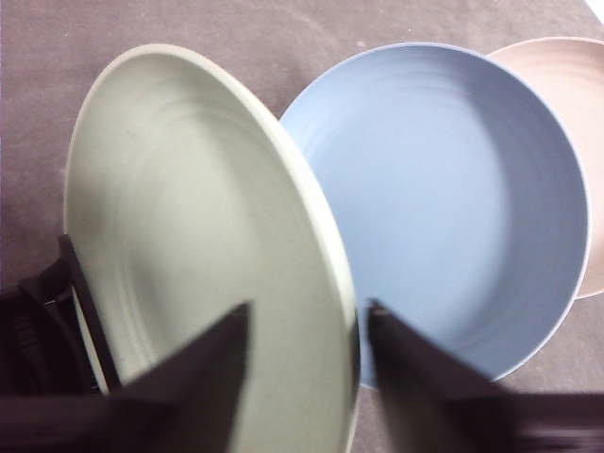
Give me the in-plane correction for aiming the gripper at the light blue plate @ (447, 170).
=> 78 millimetres to the right, 17 millimetres up.
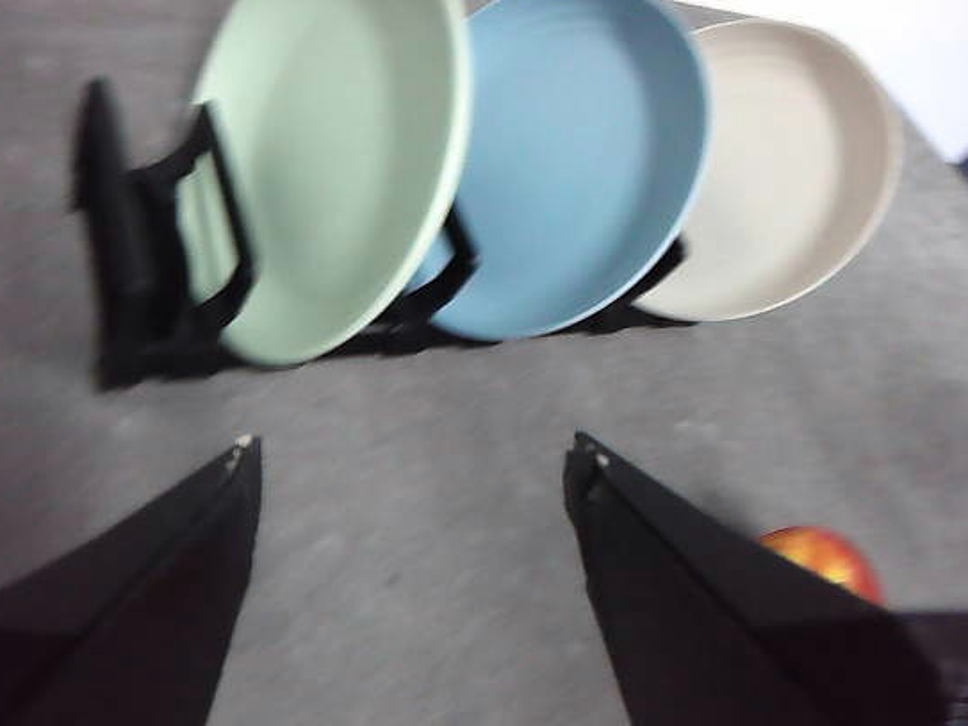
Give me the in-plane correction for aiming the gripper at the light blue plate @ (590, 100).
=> 95 millimetres to the right, 19 millimetres up.
